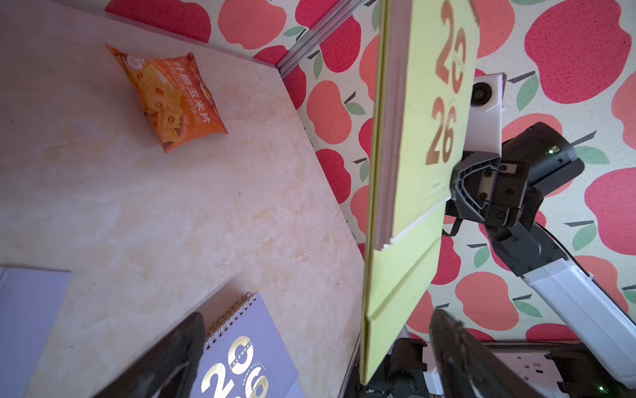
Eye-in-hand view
[request] State whether the orange snack packet appears left or right of the gripper. Use a full sentence.
[reply] The side of the gripper that the orange snack packet is on is the left.
[request] What is the forward (approach-axis) distance from the jaw tips to the orange snack packet? Use a full sentence.
[reply] The fingertips would come level with the orange snack packet after a forward move of 0.278 m.
[request] Which vertical way does the arm shift, in its camera's picture, to aim straight at the orange snack packet? Use a full sentence.
[reply] From the wrist cam's viewpoint, getting the tool on the orange snack packet means going up.
